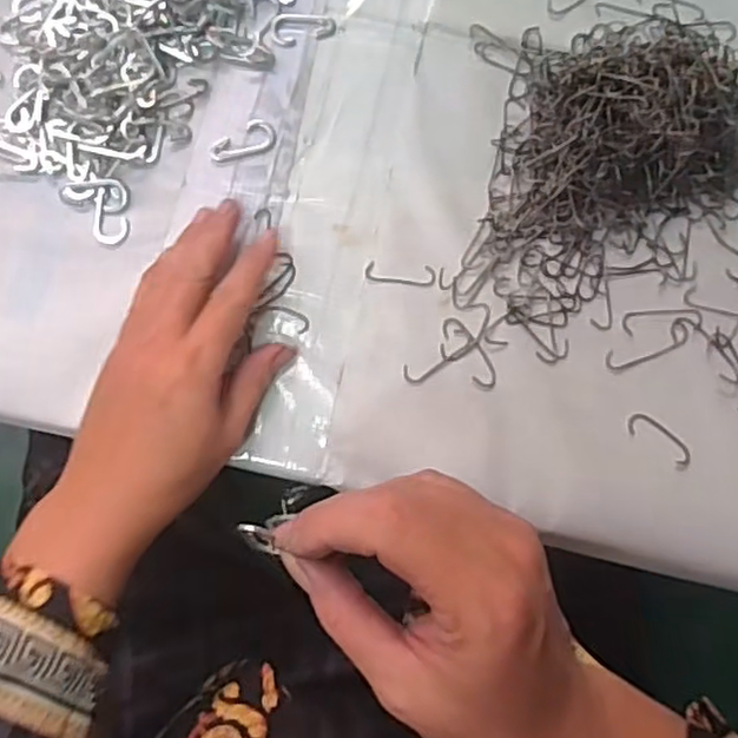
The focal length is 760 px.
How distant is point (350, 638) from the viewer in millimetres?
265

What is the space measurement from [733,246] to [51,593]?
0.37m

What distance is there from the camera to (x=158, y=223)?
395mm

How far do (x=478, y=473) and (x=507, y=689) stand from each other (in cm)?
15.8

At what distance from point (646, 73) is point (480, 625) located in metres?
0.29

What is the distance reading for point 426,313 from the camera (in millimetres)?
400

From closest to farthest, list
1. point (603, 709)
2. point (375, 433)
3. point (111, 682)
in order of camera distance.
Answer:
point (603, 709) < point (375, 433) < point (111, 682)

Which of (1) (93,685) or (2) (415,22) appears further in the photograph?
(2) (415,22)

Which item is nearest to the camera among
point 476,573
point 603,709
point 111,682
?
point 476,573

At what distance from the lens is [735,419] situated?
404 millimetres

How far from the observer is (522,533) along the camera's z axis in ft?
0.87

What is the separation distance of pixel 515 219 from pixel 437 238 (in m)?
0.04

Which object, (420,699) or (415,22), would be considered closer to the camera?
(420,699)

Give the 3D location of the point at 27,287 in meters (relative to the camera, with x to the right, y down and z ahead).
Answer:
(-0.180, -0.044, 0.389)

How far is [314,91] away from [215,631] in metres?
0.35

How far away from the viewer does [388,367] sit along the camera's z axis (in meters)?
0.40

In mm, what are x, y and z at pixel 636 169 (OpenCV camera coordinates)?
(139, -105, 391)

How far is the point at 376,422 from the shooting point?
39.0cm

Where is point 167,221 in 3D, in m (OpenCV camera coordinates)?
(-0.108, -0.080, 0.395)

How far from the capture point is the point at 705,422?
0.40m

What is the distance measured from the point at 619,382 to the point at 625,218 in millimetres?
87

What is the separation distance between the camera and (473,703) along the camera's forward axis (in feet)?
0.81

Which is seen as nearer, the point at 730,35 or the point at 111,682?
the point at 730,35
